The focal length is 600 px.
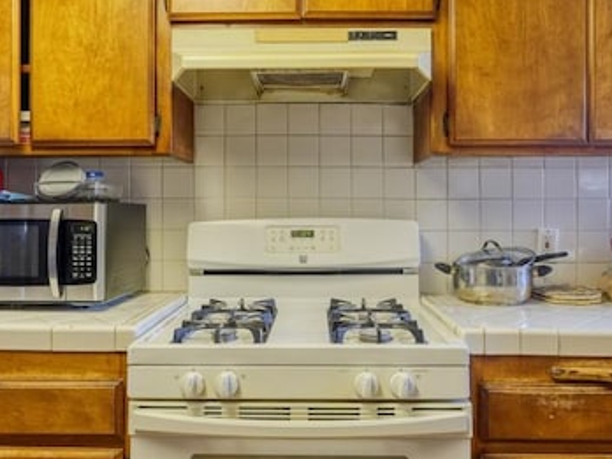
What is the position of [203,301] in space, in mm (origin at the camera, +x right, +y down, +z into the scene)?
(-328, 227, 1901)

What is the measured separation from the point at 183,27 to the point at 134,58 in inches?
6.7

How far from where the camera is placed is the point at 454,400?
1363 mm

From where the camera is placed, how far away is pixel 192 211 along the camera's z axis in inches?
81.1

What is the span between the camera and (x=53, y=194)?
173 cm

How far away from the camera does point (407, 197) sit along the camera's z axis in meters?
2.05

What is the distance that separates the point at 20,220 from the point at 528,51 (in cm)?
151

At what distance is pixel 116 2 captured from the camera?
67.1 inches

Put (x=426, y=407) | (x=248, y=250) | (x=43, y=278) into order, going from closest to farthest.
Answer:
(x=426, y=407)
(x=43, y=278)
(x=248, y=250)

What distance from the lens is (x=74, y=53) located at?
171 cm

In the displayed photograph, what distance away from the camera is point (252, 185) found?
2.05 m

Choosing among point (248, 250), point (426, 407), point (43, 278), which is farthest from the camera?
point (248, 250)

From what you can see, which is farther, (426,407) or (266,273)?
(266,273)

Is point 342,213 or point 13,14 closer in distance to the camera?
point 13,14

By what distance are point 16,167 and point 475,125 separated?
1530 mm

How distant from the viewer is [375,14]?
1.70m

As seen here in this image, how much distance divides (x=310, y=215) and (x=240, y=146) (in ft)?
1.11

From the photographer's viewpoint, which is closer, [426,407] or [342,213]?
[426,407]

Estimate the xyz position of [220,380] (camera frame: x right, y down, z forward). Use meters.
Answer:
(-0.19, 0.33, 1.33)

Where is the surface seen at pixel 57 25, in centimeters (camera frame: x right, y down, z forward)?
(-73, -60, 170)

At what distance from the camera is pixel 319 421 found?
4.42 ft

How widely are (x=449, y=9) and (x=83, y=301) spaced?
4.33 feet

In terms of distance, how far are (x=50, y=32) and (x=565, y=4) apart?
58.8 inches
